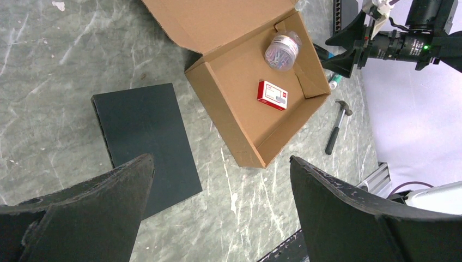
Prompt: In cm, what is the displacement from the camera's optical center to the red packet? Use the axes x right, y up, z backward.
Response: 8.3, 7.4, -45.8

